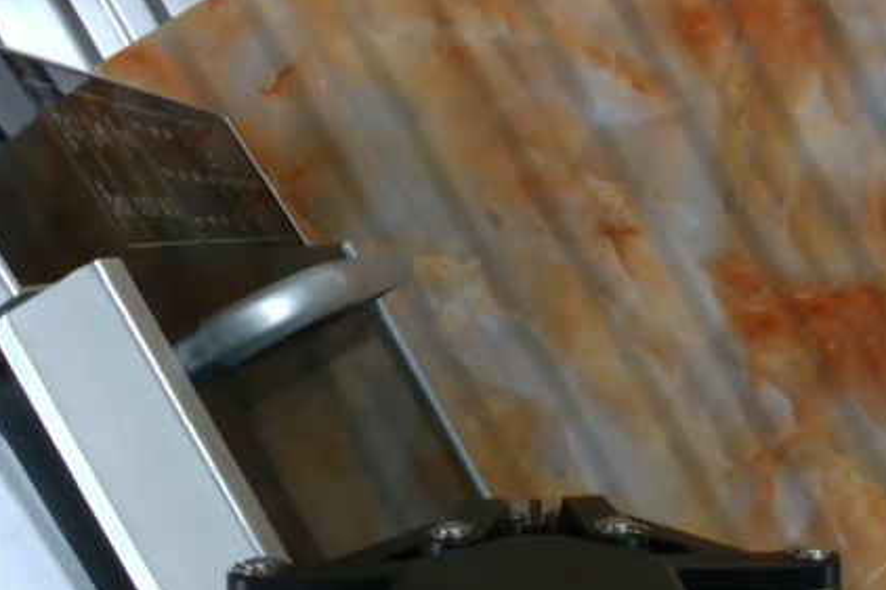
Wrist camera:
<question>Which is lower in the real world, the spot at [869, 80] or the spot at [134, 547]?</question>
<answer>The spot at [869, 80].</answer>
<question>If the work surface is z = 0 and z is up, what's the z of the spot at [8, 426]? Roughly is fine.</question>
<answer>26 cm.</answer>
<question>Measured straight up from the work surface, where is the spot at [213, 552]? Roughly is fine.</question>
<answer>26 cm.</answer>
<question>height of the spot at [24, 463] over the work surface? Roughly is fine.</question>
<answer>26 cm.</answer>
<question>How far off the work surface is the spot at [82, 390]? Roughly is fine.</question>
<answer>27 cm.</answer>
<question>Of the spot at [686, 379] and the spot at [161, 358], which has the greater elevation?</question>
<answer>The spot at [161, 358].</answer>
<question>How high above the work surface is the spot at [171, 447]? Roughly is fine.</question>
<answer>26 cm.</answer>
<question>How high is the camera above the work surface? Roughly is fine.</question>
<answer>47 cm.</answer>
